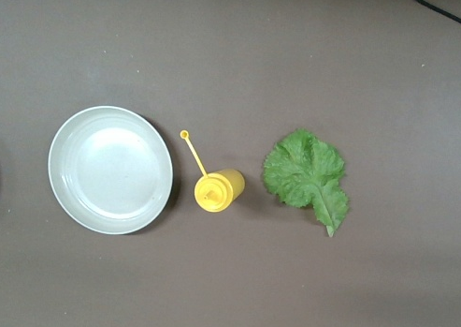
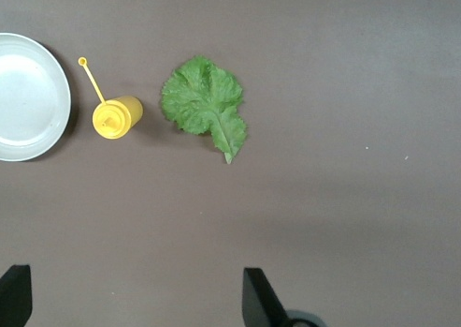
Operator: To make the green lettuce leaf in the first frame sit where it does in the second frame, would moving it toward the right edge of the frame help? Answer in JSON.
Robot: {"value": "no"}
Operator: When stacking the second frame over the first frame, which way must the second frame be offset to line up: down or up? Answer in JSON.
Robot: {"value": "down"}
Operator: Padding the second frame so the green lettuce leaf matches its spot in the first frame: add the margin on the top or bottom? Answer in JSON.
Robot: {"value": "top"}
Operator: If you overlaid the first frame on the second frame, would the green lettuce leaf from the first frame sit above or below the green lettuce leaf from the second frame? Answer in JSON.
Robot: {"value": "below"}
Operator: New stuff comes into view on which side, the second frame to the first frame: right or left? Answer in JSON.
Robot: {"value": "left"}
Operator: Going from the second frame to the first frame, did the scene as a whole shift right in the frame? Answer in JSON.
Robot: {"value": "yes"}
